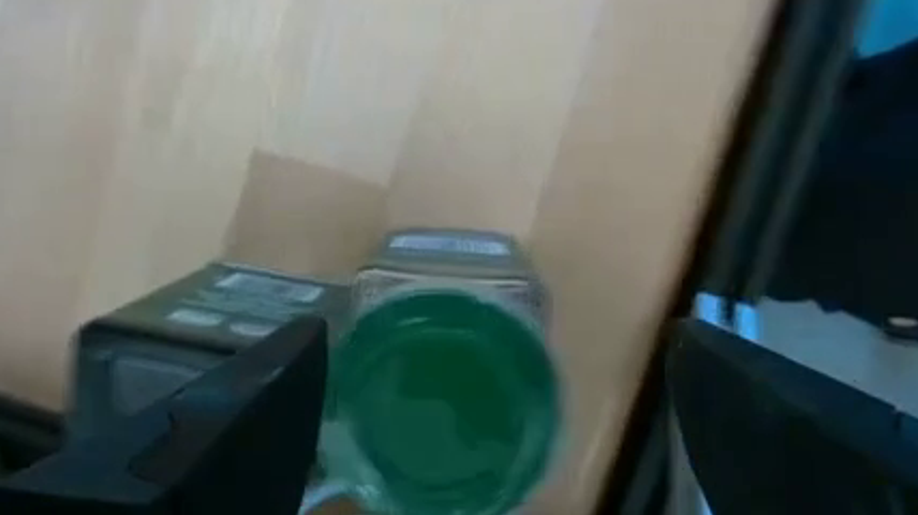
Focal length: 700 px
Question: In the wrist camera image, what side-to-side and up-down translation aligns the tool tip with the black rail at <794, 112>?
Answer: Correction is 4.3 in right and 0.6 in up.

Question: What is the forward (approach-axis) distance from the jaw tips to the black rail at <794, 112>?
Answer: Roughly 4.7 in ahead of the tips.

